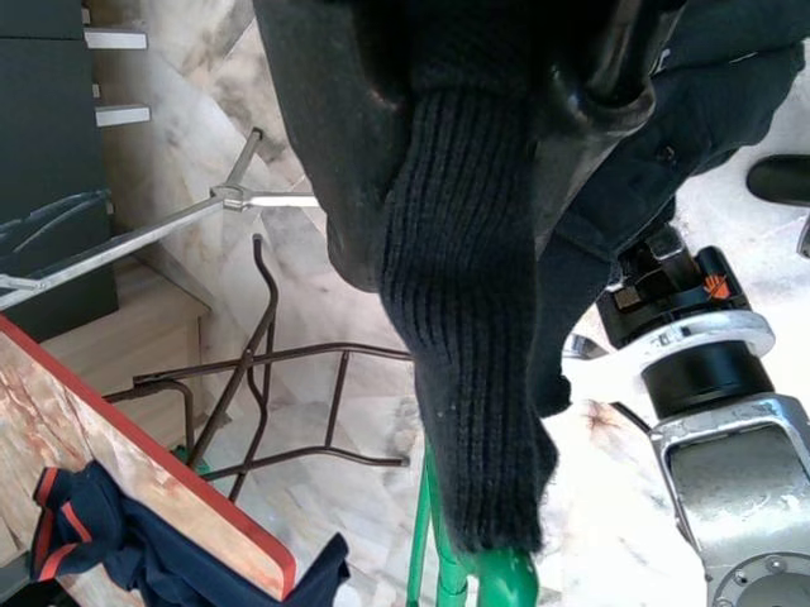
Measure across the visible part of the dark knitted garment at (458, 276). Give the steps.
Physical span ~ 1.9 cm
Edges: (380, 281), (534, 272)
Span in the image = sqrt((534 - 380)**2 + (281 - 272)**2) = 154 px
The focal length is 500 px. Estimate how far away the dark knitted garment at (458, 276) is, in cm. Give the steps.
Depth = focal length * physical span / span in the image = 500 * 1.9 / 154 = 6.2 cm
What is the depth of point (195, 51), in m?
1.164
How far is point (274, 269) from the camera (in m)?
1.328
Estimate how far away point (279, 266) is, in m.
1.313
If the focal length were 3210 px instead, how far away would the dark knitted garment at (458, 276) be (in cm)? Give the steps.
Depth = focal length * physical span / span in the image = 3210 * 1.9 / 154 = 39.6 cm
